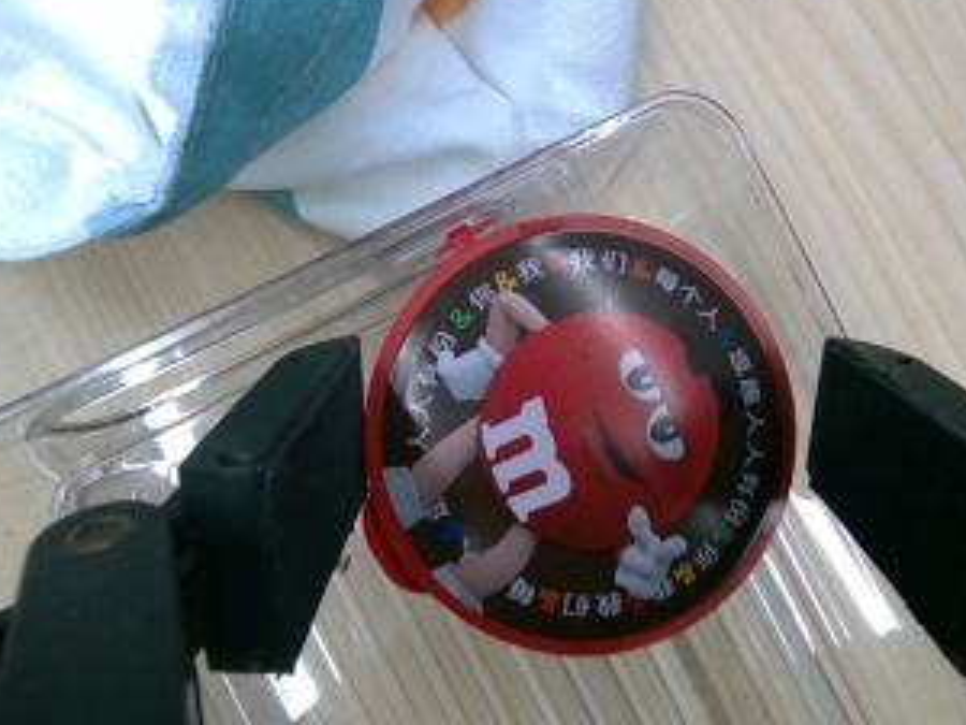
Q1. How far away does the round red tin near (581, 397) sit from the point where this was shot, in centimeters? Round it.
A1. 8

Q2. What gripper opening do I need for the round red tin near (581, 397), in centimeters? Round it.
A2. 5

